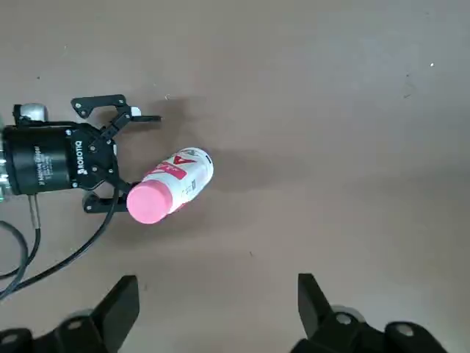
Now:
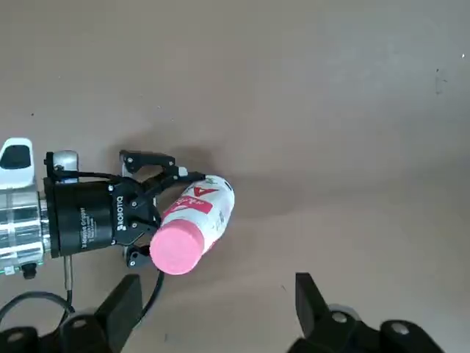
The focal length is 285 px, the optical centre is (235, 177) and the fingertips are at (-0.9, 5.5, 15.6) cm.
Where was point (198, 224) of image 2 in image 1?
[170, 187]
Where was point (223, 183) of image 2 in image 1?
[204, 156]
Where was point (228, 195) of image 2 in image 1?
[206, 167]
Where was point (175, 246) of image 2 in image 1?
[148, 201]
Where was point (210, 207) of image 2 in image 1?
[184, 175]
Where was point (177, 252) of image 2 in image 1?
[148, 206]
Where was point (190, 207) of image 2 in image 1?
[167, 172]
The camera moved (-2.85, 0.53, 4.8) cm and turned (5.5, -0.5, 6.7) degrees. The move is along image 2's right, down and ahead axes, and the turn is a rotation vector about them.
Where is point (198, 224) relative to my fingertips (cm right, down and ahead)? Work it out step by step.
Match in image 1: (170, 187)
Lens distortion: small
Without the rotation = (170, 187) rotated by (-5.5, 0.5, -6.7) degrees = (175, 222)
Shift in x = 175 - 198 = -23 px
Pixels from centre = 175 - 235 = -60 px
Depth = (focal length * move right - pixels from centre * move ahead) / shift = (285 * (-2.85) - (-60) * 4.8) / (-23) = (-812.25 - (-288)) / (-23) = -524.25 / (-23) = 22.8 cm
Right of the camera = (x - centre x) * depth / focal length = (198 - 235) * 22.8 / 285 = -3.0 cm
Down from the camera = (y - centre y) * depth / focal length = (224 - 177) * 22.8 / 285 = 3.8 cm
Offset = (right, down, depth) - fingertips = (-3.0, 3.8, 22.8) - (-0.9, 5.5, 15.6) = (-2.1, -1.7, 7.2) cm
Between the fingers? no
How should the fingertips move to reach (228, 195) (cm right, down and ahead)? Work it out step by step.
Match in image 1: (206, 167)
Lens distortion: small
Without the rotation = (206, 167) rotated by (-5.5, 0.5, -6.7) degrees = (209, 198)
Shift in x = 209 - 228 = -19 px
Pixels from centre = 209 - 235 = -26 px
Depth = (focal length * move right - pixels from centre * move ahead) / shift = (285 * (-2.85) - (-26) * 4.8) / (-19) = (-812.25 - (-124.8)) / (-19) = -687.45 / (-19) = 36.2 cm
Right of the camera = (x - centre x) * depth / focal length = (228 - 235) * 36.2 / 285 = -0.9 cm
Down from the camera = (y - centre y) * depth / focal length = (195 - 177) * 36.2 / 285 = 2.3 cm
Offset = (right, down, depth) - fingertips = (-0.9, 2.3, 36.2) - (-0.9, 5.5, 15.6) = (0.0, -3.2, 20.6) cm
Between the fingers? no
